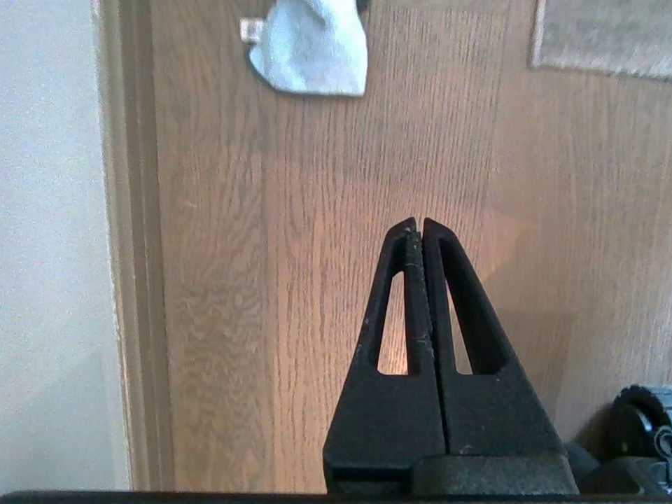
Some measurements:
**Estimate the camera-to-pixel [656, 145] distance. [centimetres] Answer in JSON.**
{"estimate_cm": 47.9}

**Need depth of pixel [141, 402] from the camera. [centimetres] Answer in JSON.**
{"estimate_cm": 54.3}

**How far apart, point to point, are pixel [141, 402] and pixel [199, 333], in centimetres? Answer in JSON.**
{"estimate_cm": 9.8}

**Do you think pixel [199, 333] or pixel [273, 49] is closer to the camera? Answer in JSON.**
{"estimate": "pixel [273, 49]"}

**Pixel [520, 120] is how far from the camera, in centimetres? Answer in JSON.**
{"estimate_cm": 48.9}

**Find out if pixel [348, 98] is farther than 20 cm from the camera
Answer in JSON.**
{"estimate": true}

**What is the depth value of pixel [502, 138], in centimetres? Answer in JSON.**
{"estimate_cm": 49.5}

